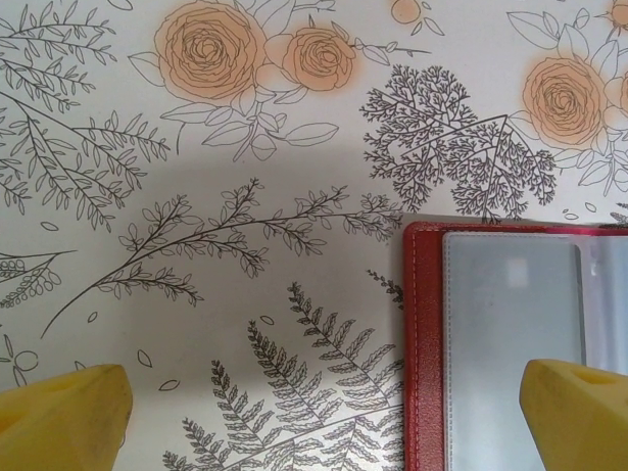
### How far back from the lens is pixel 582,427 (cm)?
Around 7.3 cm.

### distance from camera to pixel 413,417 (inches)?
Somewhere near 5.5 in.

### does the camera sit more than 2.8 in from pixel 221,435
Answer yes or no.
yes

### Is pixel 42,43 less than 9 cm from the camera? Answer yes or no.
no

